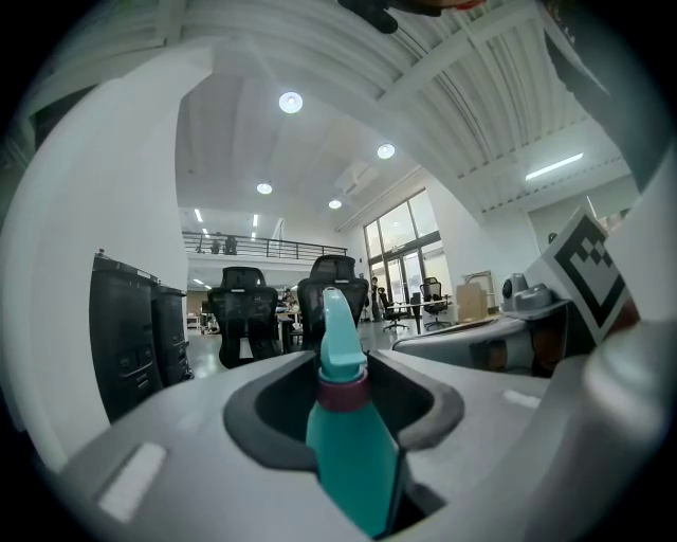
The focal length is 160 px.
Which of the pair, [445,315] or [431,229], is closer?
[445,315]

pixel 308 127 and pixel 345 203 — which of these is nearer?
pixel 308 127

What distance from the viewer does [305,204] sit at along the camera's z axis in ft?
20.24

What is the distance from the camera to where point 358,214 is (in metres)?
6.44

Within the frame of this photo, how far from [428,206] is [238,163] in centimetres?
631.9

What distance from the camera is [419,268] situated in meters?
5.19

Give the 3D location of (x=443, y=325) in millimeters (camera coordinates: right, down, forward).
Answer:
(2506, 1302, 3358)

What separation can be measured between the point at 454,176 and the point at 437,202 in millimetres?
2633

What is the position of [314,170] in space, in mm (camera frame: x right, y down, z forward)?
(-827, -3300, 4681)

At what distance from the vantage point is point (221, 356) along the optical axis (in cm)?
97.1

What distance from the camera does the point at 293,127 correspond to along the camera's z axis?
10.652 ft

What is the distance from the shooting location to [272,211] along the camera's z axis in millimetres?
5956

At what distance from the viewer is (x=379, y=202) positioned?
5708 millimetres

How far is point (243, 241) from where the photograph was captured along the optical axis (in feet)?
17.90

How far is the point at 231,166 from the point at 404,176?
18.492 feet

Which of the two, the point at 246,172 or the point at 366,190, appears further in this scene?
the point at 366,190

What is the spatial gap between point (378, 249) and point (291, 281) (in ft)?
12.54

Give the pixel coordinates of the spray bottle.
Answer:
(349, 456)
